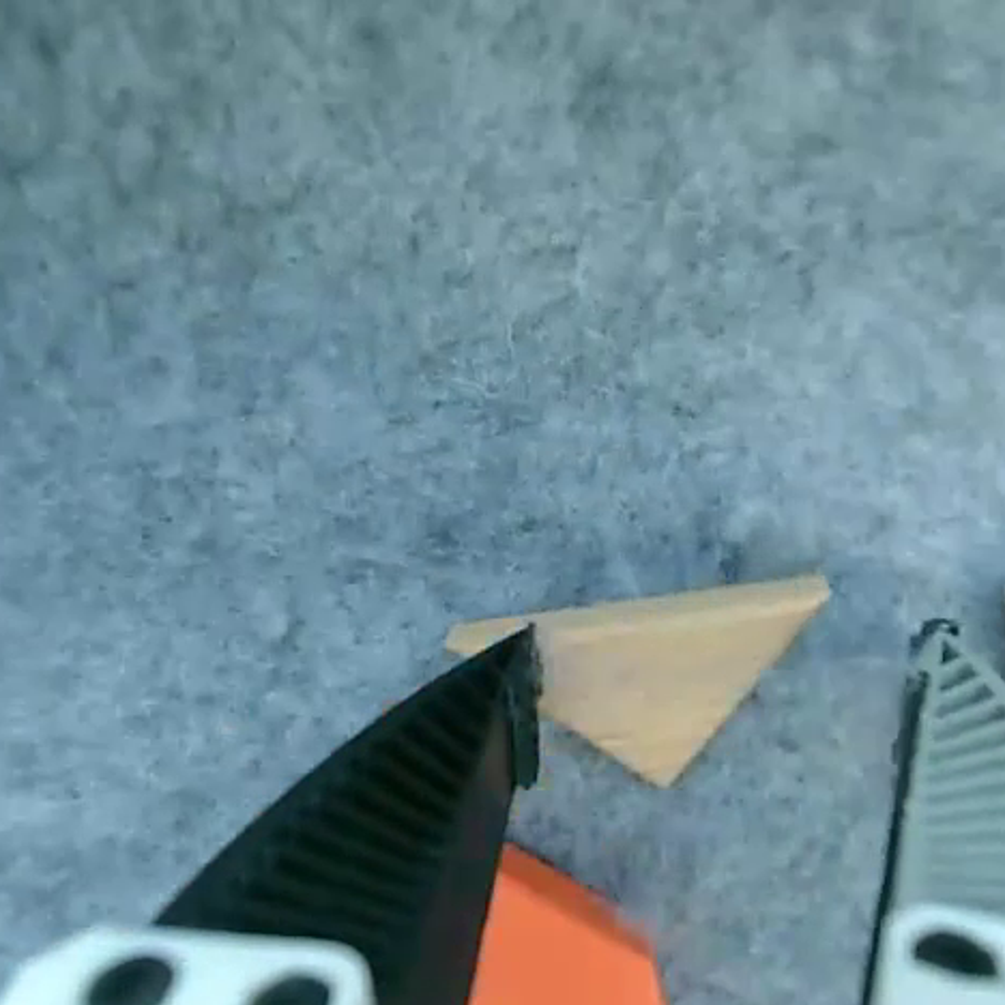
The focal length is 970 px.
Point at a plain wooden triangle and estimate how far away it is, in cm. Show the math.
Pixel: (647, 673)
Edges: (635, 600), (661, 787)
Apparent span = sqrt((661 - 635)**2 + (787 - 600)**2) = 189 px
True span ~ 2.5 cm
Distance = focal length * true span / apparent span = 970 * 2.5 / 189 = 12.8 cm
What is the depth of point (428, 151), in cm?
11.5
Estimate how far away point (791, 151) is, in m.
0.11
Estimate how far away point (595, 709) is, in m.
0.12
